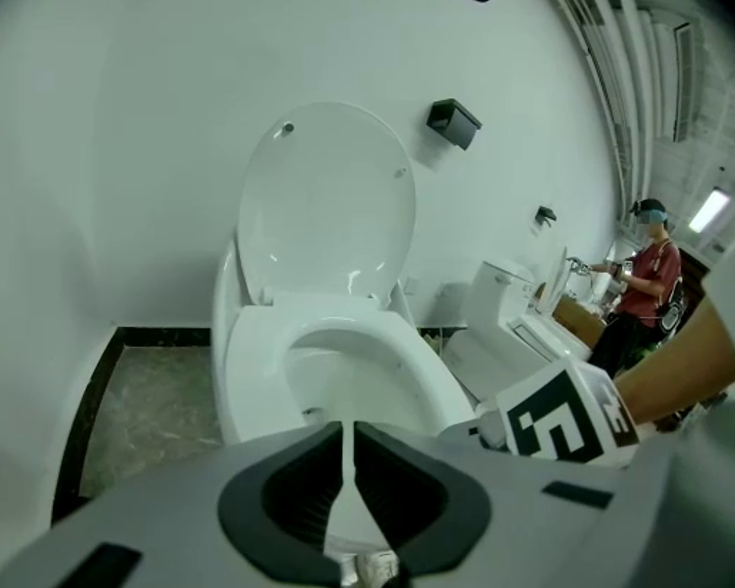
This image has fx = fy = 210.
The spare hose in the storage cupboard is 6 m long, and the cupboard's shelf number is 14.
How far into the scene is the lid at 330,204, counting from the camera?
0.413 metres
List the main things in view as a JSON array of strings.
["white toilet with raised lid", "second white toilet", "black wall-mounted boxes", "person in a red shirt", "black-and-white marker cube", "gripper", "ceiling light", "ceiling pipes"]
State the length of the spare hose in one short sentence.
The spare hose is 6 m long.
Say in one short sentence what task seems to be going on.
Someone seems to be using a hand-held gripper at an open toilet, perhaps to clean it or move its lid.
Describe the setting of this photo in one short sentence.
It is an indoor room with white walls, a grey floor and more than one toilet along the wall.
